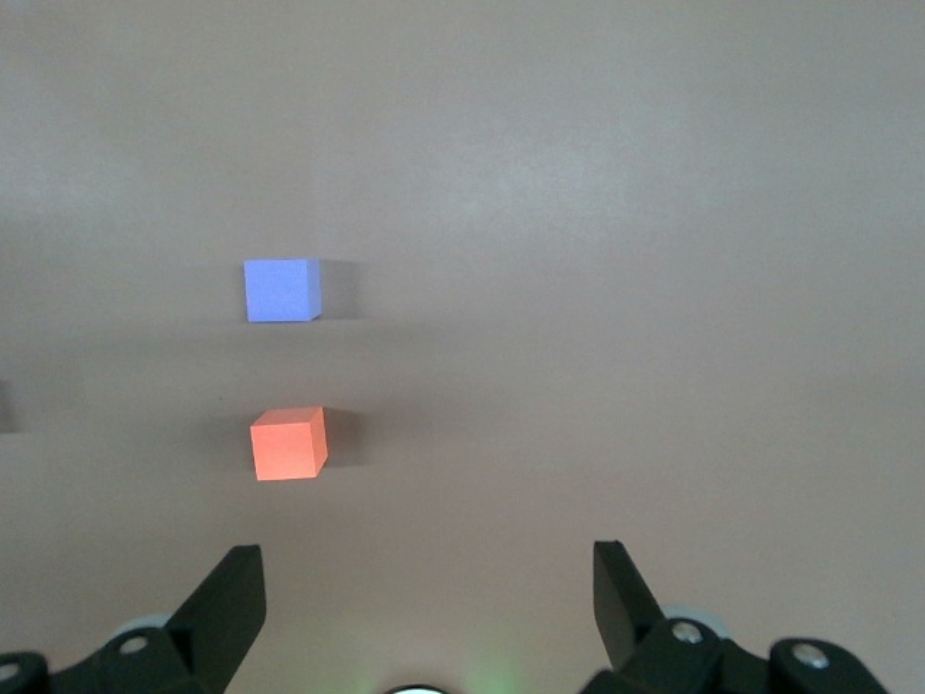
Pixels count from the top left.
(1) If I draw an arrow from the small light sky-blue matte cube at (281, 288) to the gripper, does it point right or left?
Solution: right
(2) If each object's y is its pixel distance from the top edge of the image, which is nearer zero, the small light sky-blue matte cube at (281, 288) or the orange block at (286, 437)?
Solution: the small light sky-blue matte cube
